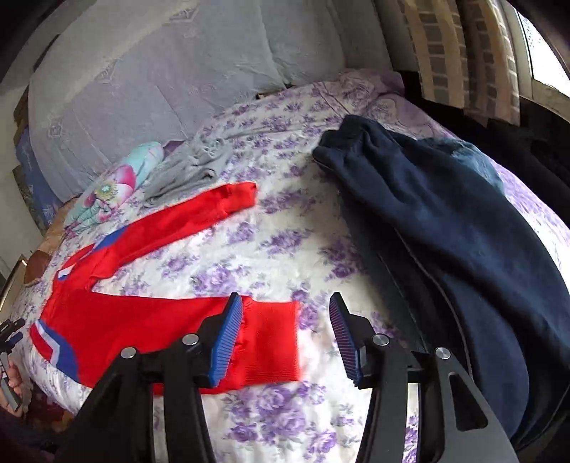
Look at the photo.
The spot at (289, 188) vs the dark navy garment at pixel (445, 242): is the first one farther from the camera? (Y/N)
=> Y
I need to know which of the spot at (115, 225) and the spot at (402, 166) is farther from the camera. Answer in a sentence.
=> My answer is the spot at (115, 225).
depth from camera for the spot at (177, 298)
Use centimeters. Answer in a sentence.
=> I'd say 24.0 centimeters.
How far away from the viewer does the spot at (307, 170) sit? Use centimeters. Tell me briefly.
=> About 39.1 centimeters from the camera.
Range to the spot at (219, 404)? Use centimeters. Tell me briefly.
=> Estimated at 14.0 centimeters.
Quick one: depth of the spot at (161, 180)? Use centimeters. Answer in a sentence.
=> The camera is 48.3 centimeters from the spot at (161, 180).
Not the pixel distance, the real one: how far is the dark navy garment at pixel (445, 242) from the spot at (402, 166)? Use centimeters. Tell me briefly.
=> 11.8 centimeters
